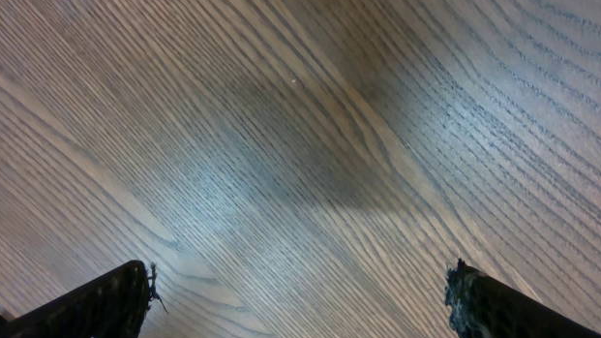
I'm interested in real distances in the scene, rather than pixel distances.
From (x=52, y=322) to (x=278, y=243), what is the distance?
15.6cm

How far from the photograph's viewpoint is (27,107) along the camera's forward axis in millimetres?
217

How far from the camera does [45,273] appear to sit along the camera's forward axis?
0.264 m

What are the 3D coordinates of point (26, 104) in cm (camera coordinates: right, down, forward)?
(-18.9, -4.5, 21.7)

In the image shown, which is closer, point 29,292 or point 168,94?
point 168,94

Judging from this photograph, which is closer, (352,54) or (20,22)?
(352,54)

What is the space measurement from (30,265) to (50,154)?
0.111 meters

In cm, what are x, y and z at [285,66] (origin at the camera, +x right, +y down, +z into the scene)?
(-0.8, -5.8, 17.7)

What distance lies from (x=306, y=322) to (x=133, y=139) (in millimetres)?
176

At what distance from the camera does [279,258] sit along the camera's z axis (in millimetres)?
216

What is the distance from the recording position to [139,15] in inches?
7.23

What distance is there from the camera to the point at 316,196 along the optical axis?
197mm

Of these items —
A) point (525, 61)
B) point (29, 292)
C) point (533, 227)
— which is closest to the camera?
point (525, 61)

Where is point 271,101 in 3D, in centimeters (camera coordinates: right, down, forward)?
(-1.7, -4.0, 18.4)

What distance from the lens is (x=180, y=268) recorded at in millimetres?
235

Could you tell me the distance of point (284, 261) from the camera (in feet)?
0.708

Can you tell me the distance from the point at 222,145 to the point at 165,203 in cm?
6.3

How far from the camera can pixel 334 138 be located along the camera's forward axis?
0.184 metres

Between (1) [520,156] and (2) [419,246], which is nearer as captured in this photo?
(1) [520,156]

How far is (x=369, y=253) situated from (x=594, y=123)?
0.456ft

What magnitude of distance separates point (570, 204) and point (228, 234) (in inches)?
8.13

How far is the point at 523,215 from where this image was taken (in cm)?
17.7

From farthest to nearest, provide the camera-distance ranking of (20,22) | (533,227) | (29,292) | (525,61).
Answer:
(29,292), (20,22), (533,227), (525,61)
